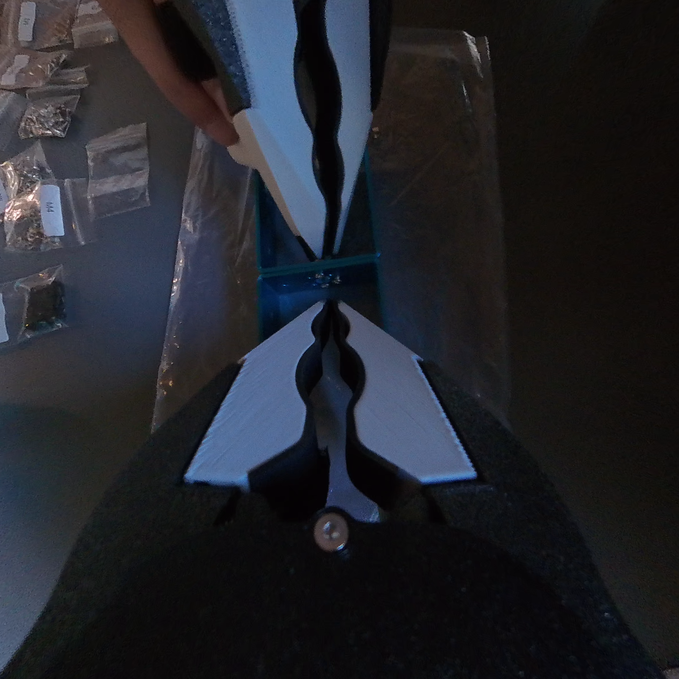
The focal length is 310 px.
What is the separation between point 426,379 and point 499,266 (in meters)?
0.095

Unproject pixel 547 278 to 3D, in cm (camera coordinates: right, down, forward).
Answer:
(10.0, -2.9, 14.9)

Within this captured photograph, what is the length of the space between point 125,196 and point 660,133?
0.293 meters

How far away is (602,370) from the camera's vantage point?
14.0cm

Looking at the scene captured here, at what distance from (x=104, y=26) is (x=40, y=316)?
20.5 cm

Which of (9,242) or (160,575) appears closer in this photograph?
(160,575)

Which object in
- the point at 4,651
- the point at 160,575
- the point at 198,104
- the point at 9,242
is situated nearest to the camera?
the point at 160,575

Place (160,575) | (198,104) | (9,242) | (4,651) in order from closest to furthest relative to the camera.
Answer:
(160,575)
(198,104)
(4,651)
(9,242)

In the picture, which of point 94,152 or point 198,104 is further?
point 94,152

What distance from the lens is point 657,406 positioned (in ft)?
0.443

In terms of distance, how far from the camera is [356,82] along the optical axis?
4.92 inches

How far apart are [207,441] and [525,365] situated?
0.137 m

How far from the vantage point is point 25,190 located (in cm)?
19.3

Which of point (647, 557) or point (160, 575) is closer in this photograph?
point (160, 575)

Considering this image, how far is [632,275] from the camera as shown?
144 millimetres

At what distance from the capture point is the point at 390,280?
158 mm

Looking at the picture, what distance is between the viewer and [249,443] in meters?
0.071

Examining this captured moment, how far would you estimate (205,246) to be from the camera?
6.85 inches

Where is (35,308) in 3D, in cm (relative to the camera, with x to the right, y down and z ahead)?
(-17.8, -1.8, 17.8)

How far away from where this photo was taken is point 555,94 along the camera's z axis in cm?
16.2

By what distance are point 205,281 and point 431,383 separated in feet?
0.452

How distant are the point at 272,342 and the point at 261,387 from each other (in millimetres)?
21

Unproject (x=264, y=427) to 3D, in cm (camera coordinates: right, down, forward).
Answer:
(-1.8, 2.1, 7.4)
